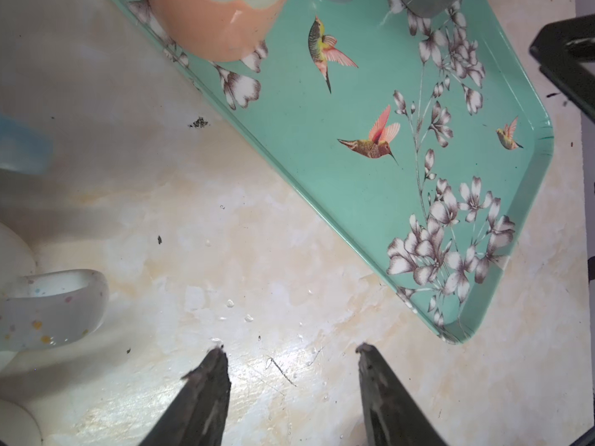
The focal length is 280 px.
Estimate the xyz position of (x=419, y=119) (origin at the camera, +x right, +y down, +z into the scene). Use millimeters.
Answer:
(123, -98, 284)

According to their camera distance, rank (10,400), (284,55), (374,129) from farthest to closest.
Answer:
1. (374,129)
2. (284,55)
3. (10,400)

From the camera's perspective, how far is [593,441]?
461mm

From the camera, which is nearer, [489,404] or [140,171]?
[140,171]

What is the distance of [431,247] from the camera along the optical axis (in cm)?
29.7

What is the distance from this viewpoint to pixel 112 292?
0.593ft

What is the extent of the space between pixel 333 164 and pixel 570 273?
42.7 centimetres

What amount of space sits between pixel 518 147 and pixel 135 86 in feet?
1.408

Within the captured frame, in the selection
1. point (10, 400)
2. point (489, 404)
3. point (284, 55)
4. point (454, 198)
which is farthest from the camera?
point (489, 404)

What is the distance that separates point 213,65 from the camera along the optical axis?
197mm

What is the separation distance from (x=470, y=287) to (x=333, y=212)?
0.642 feet

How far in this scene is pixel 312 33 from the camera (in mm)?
230

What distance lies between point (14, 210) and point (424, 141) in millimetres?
329

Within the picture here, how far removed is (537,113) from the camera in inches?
14.23

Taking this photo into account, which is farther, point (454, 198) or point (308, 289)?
point (454, 198)

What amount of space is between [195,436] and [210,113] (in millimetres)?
183

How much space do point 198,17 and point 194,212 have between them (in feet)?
0.374

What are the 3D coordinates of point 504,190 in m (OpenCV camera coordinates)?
(0.251, -0.038, 0.349)

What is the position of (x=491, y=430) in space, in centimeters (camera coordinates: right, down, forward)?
(22.9, 22.9, 35.5)

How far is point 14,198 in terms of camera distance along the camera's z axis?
0.516ft

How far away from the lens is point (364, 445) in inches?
10.77

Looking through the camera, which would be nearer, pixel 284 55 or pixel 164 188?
pixel 164 188

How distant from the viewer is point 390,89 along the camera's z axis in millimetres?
268
